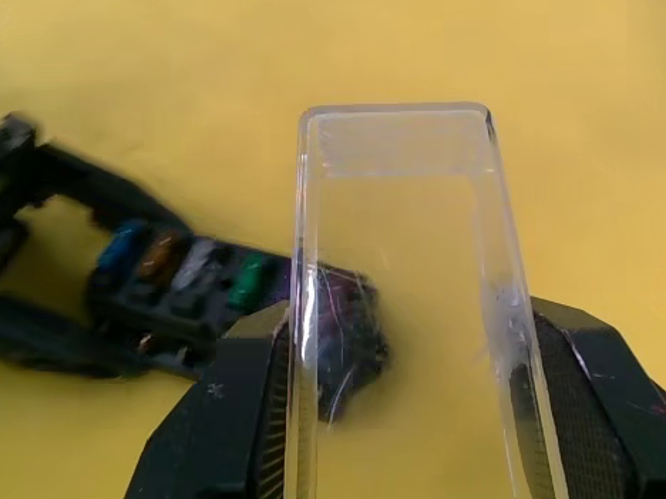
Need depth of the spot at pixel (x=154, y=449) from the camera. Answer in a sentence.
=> In this image, the depth of the spot at pixel (x=154, y=449) is roughly 6.2 centimeters.
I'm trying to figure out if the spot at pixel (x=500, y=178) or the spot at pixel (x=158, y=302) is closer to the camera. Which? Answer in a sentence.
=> Of the spot at pixel (x=500, y=178) and the spot at pixel (x=158, y=302), the one in front from the camera's view is the spot at pixel (x=500, y=178).
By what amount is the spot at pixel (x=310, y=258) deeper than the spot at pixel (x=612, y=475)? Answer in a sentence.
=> Measured from the camera, the spot at pixel (x=310, y=258) sits behind the spot at pixel (x=612, y=475) by 3.8 centimeters.
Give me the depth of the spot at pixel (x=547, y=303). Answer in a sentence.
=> Looking through the camera, the spot at pixel (x=547, y=303) is about 9.0 centimeters away.
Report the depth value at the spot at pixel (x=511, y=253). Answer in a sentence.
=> The depth at the spot at pixel (x=511, y=253) is 9.7 centimeters.
